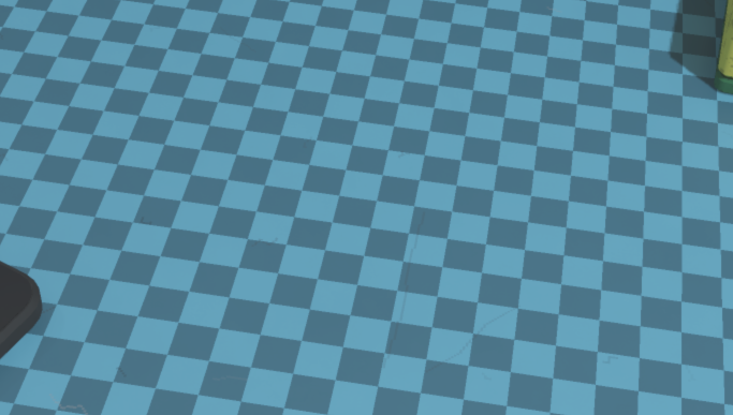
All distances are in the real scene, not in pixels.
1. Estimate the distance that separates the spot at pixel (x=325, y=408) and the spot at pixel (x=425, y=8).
about 6.9 inches
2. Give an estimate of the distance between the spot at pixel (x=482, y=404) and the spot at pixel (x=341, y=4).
about 6.9 inches
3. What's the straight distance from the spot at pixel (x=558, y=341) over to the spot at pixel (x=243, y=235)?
about 3.8 inches
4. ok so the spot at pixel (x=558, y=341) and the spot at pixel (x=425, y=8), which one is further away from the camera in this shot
the spot at pixel (x=425, y=8)
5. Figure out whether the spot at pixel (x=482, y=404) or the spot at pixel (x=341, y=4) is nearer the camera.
the spot at pixel (x=482, y=404)
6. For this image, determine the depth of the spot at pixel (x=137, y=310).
about 14.9 inches
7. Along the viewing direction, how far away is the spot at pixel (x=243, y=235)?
about 15.7 inches
